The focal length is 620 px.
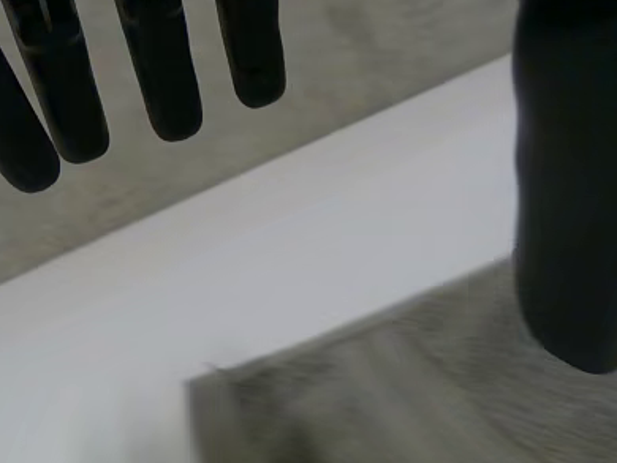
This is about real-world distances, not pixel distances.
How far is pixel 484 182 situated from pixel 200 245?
22.7 cm

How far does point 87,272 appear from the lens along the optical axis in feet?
1.809

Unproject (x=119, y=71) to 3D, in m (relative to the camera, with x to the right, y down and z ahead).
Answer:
(-0.187, -0.158, 0.607)

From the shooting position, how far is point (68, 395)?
356 mm

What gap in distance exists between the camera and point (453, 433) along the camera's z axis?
0.234m

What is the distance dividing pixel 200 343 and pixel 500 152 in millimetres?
271

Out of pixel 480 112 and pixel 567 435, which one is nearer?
pixel 567 435

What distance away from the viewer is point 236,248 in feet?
1.577

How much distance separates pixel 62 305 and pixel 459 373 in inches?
14.02

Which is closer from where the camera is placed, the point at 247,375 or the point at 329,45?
the point at 247,375

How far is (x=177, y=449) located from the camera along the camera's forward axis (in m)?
0.277

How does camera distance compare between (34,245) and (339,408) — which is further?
(34,245)

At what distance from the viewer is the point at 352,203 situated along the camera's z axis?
1.601 feet

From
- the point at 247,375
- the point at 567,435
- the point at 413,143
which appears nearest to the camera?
the point at 567,435

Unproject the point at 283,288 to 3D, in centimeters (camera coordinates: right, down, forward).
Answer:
(-1.6, 3.6, 39.1)

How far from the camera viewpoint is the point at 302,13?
2.163 ft

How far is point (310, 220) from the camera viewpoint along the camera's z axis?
482 mm

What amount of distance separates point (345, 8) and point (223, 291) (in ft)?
1.276

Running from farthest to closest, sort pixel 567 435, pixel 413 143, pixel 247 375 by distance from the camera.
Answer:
pixel 413 143 > pixel 247 375 > pixel 567 435

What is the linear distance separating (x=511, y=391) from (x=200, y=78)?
1.603ft

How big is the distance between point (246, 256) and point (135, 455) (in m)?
0.201

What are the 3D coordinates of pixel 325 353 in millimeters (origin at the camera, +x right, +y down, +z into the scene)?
(8, 61, 310)

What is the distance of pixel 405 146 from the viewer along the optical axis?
1.878ft
